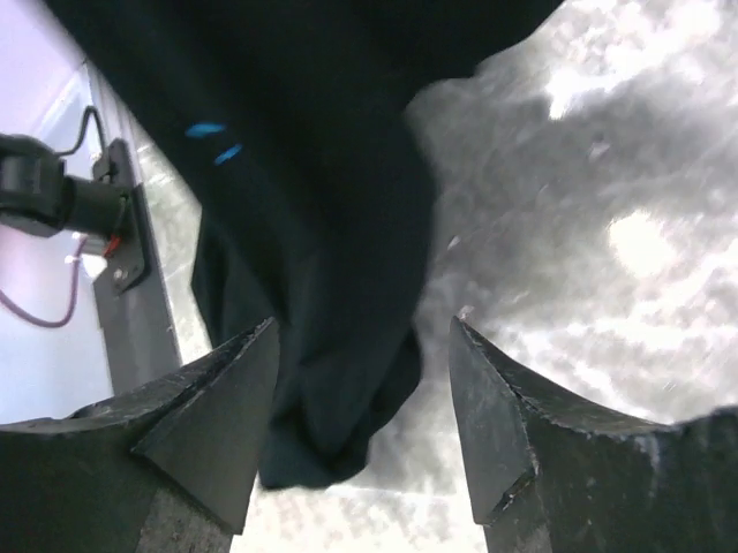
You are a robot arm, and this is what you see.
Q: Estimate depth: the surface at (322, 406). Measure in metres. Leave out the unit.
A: 0.266
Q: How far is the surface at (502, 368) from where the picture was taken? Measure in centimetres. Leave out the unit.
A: 10.1
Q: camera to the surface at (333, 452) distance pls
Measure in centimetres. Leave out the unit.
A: 28.4
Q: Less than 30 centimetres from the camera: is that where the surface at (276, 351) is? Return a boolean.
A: true
